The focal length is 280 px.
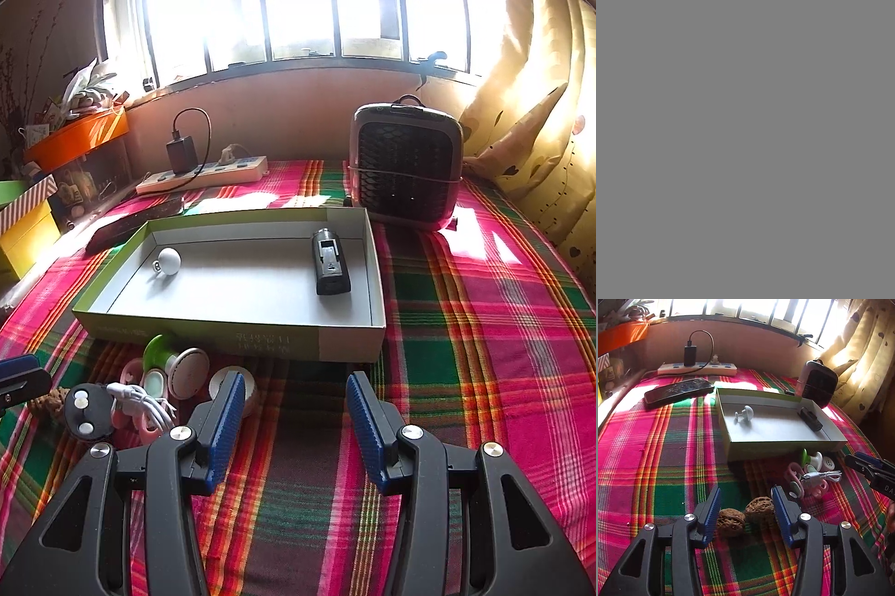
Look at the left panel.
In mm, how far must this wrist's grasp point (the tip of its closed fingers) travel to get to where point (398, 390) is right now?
70

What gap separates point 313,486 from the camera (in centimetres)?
12.1

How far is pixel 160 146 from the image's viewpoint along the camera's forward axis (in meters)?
0.561

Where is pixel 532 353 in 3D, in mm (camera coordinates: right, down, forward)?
(183, 41, 159)

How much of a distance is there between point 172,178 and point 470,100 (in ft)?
1.908

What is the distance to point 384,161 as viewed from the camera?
245 mm

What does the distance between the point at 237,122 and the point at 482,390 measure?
62.2 centimetres

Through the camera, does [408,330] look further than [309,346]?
Yes

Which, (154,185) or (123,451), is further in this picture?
(154,185)

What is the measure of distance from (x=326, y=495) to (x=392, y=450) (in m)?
0.073

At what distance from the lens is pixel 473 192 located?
15.08 inches

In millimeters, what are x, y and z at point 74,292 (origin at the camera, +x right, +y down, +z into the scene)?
(-271, -10, 265)

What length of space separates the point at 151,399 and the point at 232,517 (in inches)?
2.95

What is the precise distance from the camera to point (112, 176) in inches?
20.64

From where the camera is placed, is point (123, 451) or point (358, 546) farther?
point (358, 546)

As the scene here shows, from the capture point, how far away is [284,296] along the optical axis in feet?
0.732

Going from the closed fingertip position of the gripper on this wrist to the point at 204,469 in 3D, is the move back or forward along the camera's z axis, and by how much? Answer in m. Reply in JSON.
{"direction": "back", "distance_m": 0.062}

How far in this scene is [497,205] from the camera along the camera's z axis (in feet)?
1.153

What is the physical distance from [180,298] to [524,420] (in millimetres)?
280

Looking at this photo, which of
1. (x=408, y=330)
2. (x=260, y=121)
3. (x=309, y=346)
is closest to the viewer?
(x=309, y=346)

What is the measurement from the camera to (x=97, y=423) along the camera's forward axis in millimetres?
133

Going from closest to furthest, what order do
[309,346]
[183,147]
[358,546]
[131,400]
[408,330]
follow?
[358,546] → [131,400] → [309,346] → [408,330] → [183,147]

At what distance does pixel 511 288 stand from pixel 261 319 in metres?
0.231

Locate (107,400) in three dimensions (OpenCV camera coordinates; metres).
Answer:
(-0.128, 0.068, 0.150)

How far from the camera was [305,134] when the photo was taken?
515 millimetres

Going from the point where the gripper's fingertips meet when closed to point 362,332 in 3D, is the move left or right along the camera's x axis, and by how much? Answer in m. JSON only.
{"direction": "right", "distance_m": 0.037}

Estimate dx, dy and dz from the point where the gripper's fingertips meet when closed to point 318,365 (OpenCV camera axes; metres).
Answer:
(0.014, 0.002, 0.048)
